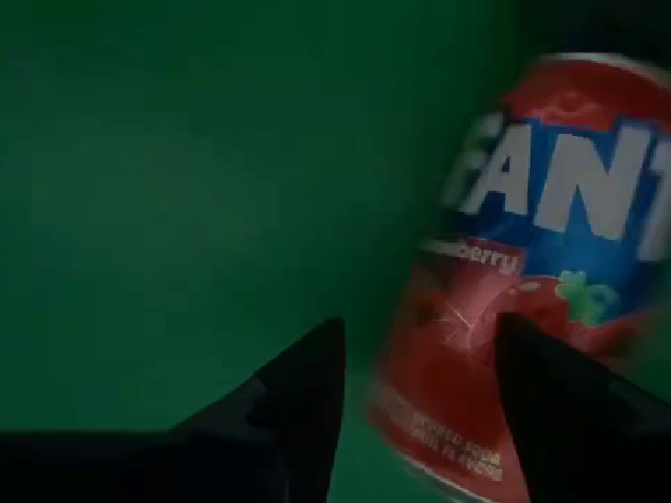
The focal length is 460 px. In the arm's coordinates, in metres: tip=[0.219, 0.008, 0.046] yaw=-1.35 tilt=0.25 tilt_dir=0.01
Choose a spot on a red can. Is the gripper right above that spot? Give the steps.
Red can: pixel (529, 266)
Where the gripper would land: (408, 317)
Offset right in the picture ≈ 0.029 m
Offset up in the picture ≈ 0.015 m
Picture right, in the arm's axes = (cos(yaw), sin(yaw)) = (cos(-1.35), sin(-1.35)) = (0.219, -0.976)
Picture up, in the arm's axes = (-sin(yaw), cos(yaw)) = (0.976, 0.219)
Move = offset right * picture right + offset up * picture up = 0.029 * (0.219, -0.976) + 0.015 * (0.976, 0.219) = (0.021, -0.025) m
New position = tip + move = (0.219, 0.008) + (0.021, -0.025) = (0.240, -0.017) m
Length of the move = sqrt(0.021^2 + (-0.025)^2) = 0.033 m
Lined up (within 0.02 m)? 0.033 >= 0.02, so no
